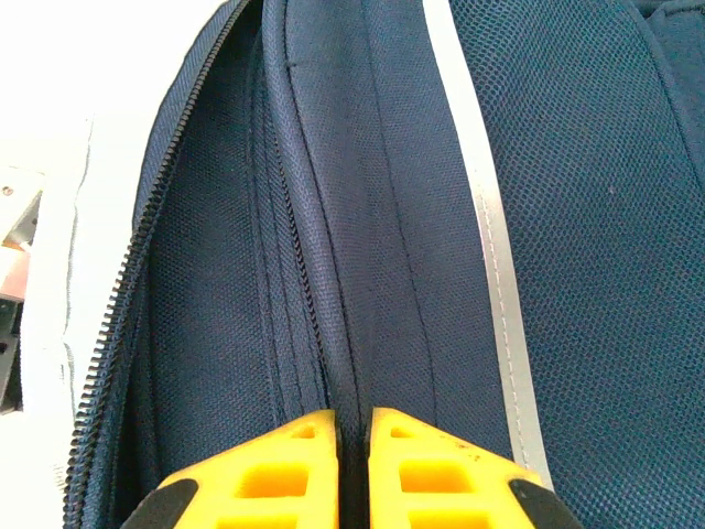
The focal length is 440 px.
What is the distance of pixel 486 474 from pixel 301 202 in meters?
0.059

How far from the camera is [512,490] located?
0.060m

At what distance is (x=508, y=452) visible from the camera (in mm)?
130

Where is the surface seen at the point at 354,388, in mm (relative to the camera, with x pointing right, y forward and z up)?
(0, 83, -23)

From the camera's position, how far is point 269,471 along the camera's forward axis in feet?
0.231

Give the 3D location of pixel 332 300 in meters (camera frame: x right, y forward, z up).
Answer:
(-0.004, 0.086, -0.006)

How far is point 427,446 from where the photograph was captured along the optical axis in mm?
73

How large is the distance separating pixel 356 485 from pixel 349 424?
1.1 centimetres

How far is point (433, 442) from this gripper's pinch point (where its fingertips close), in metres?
0.024

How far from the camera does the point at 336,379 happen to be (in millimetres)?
83

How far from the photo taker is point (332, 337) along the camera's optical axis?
0.279 ft

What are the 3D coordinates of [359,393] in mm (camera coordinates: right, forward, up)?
(1, 83, -24)

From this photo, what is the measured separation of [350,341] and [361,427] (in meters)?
0.016

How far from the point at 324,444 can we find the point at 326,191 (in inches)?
1.97

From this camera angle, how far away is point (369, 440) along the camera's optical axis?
3.06 inches

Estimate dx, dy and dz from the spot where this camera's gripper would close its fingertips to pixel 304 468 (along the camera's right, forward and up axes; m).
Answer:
(-0.008, -0.024, 0.003)

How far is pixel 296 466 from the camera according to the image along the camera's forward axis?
0.229ft

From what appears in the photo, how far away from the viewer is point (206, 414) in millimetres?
109

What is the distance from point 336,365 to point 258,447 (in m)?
0.020

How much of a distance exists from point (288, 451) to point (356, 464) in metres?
0.015
